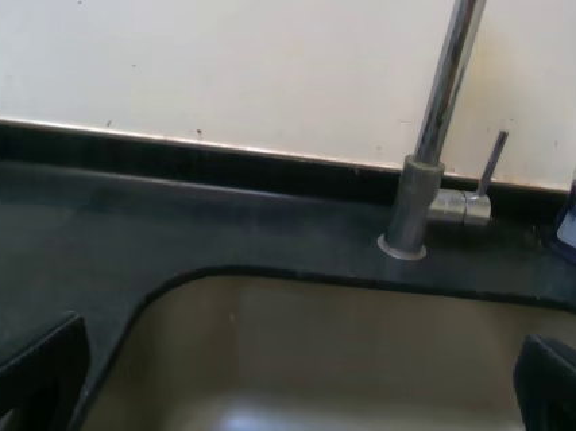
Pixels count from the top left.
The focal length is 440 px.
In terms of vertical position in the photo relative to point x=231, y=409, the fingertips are further up.
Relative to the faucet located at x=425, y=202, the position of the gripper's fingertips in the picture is lower.
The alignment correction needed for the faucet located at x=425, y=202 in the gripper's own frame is 0.11 m to the right and 0.13 m down.
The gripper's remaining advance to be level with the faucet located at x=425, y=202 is 0.29 m.
